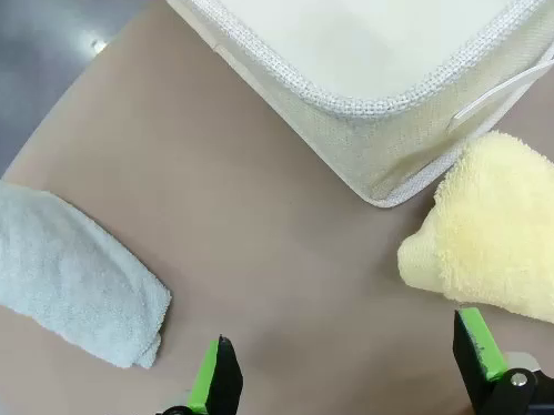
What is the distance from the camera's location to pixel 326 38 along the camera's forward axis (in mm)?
259

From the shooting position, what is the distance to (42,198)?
26.4 cm

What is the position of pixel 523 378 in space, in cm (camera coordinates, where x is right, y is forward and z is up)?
(6.0, 8.0, -4.2)

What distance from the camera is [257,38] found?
11.9cm

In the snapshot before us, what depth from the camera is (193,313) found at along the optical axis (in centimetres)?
26.7

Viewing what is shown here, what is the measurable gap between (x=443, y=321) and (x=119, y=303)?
204 mm

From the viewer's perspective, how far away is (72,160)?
12.40 inches

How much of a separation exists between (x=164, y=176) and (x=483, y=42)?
9.25 inches

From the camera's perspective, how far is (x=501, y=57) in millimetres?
116

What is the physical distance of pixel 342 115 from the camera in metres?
0.11

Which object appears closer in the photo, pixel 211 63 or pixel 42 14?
pixel 211 63

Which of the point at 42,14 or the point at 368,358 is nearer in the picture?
the point at 368,358

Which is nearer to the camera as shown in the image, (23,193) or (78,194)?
(23,193)

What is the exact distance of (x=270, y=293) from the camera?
254 mm

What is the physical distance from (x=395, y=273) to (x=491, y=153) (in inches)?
4.04

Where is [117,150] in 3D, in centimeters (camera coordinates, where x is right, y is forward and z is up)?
(-12.8, 30.2, 4.5)

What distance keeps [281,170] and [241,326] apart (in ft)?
0.35

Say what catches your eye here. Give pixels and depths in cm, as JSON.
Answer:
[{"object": "pale teal towel", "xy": [44, 263], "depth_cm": 22.0}]
